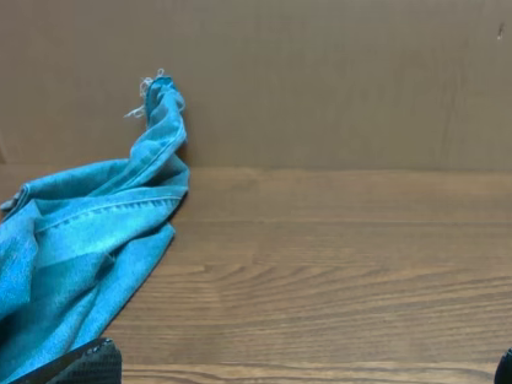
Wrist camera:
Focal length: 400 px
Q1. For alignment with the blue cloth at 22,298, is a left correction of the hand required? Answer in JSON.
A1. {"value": true}

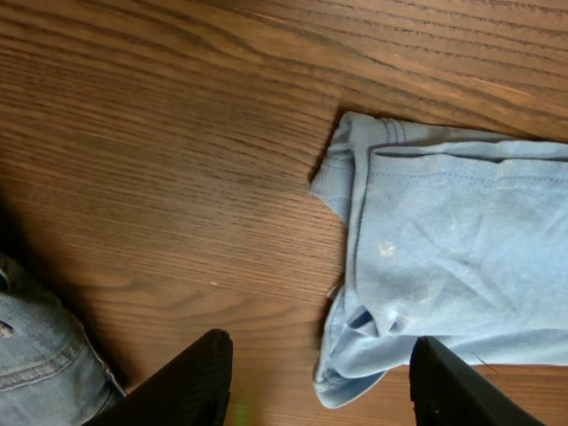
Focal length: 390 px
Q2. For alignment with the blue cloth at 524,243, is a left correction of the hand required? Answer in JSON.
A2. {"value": false}

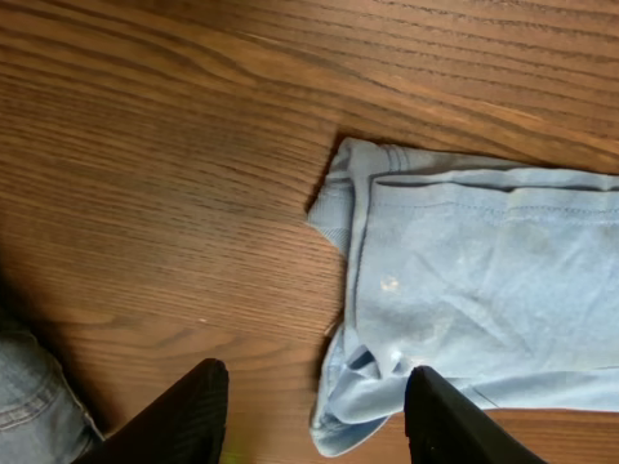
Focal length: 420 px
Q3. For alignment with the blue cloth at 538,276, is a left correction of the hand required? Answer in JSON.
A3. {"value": false}

